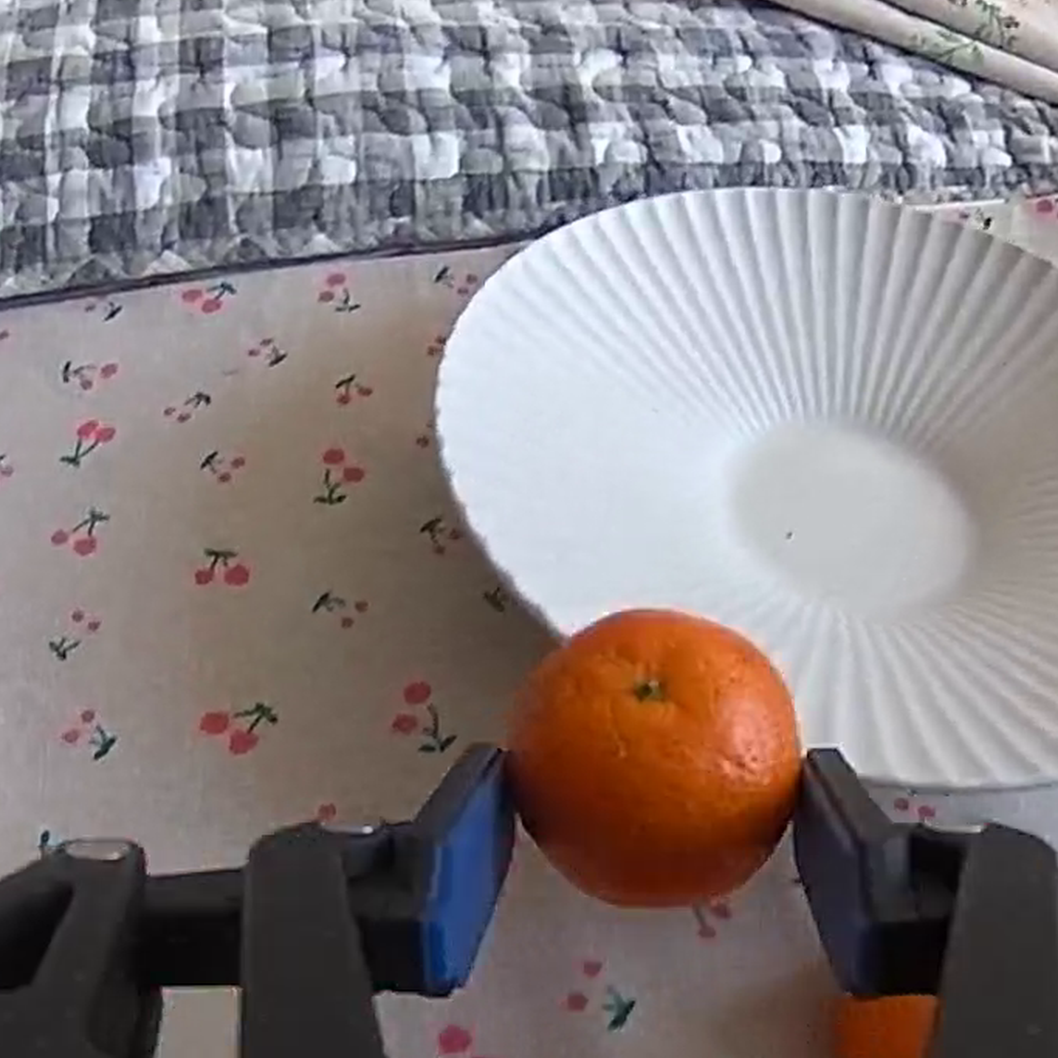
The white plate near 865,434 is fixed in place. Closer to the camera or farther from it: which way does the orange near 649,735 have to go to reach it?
Farther
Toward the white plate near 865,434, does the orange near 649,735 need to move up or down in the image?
Up
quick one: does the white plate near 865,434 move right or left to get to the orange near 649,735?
Left
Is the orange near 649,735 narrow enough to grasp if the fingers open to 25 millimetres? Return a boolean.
False
